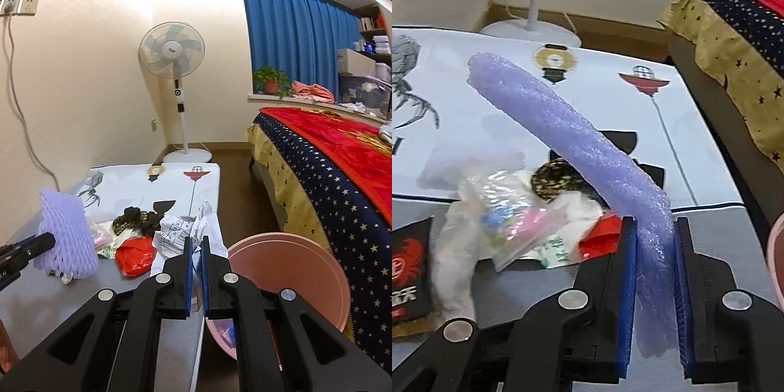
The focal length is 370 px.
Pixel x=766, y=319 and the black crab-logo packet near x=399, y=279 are 226 millimeters apart.
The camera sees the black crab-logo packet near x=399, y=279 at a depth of 223 millimeters.
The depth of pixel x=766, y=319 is 71 millimeters.
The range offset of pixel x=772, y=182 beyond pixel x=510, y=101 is 490 millimeters.
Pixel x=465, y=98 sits 426 millimeters from the camera.
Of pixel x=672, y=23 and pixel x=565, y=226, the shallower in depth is pixel x=565, y=226.
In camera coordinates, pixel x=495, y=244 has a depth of 252 millimeters.
